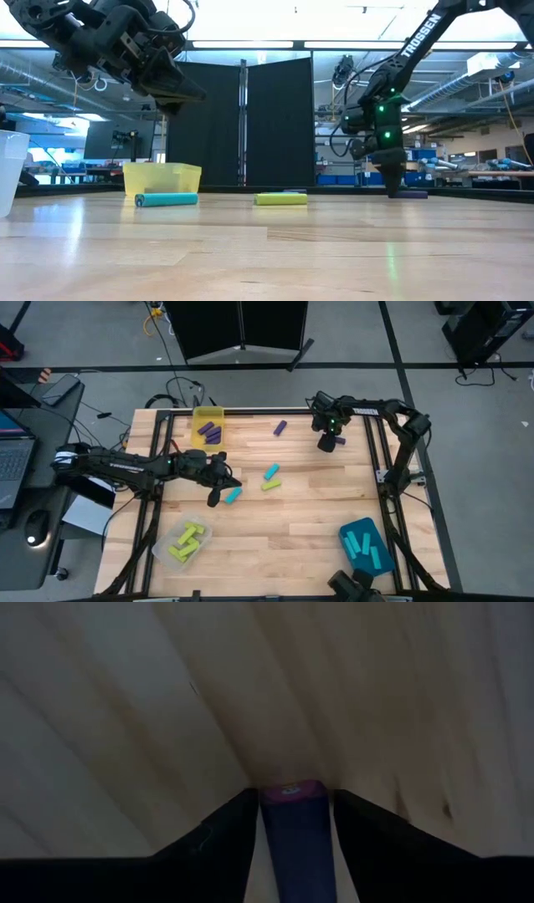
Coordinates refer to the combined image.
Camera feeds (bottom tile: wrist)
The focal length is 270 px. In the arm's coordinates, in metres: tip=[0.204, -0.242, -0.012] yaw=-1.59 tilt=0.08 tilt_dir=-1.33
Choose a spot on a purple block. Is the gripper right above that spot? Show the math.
Purple block: at (291, 821)
Going straight down, the gripper lands at: (296, 800)
Gap right in the image ≈ -0.003 m
Gap up in the image ≈ -0.003 m
Image right, in the arm's axes = (cos(yaw), sin(yaw)) = (cos(-1.59), sin(-1.59)) = (-0.019, -1.000)
Image up, in the arm's axes = (-sin(yaw), cos(yaw)) = (1.000, -0.019)
Move = gap right × image right + gap up × image up = -0.003 × (-0.019, -1.000) + (-0.003) × (1.000, -0.019) = (-0.003, 0.003) m
Target = tip + move = (0.204, -0.242) + (-0.003, 0.003) = (0.201, -0.239) m
Length of the move = √((-0.003)² + 0.003²) = 0.004 m
Lined up (within 0.02 m)? 0.004 < 0.02, so yes
